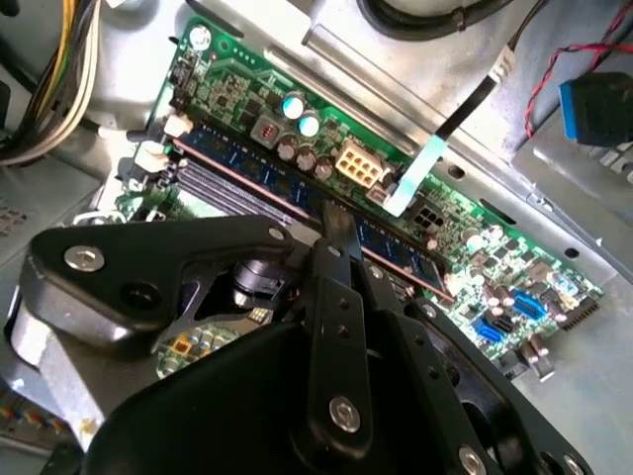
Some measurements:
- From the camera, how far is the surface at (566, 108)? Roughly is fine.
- roughly 5 inches
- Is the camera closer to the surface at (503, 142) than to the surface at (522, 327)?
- yes
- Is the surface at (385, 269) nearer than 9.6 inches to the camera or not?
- yes
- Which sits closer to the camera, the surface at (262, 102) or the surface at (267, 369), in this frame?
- the surface at (267, 369)
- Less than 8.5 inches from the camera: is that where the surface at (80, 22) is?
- yes
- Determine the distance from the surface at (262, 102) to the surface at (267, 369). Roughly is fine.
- roughly 5 inches
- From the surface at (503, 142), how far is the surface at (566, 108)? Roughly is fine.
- roughly 2 inches
